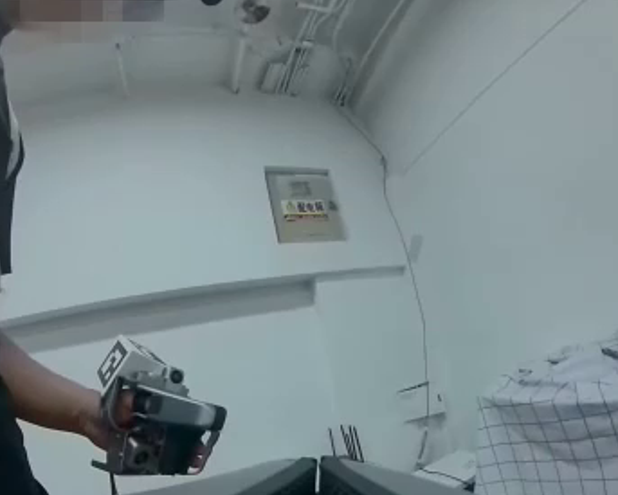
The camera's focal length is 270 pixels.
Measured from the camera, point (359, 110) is 235 centimeters away.
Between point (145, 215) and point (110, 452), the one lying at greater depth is point (145, 215).
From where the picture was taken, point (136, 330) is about 128 centimeters away.
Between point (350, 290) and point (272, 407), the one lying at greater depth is point (350, 290).
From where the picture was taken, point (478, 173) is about 139 centimeters away.
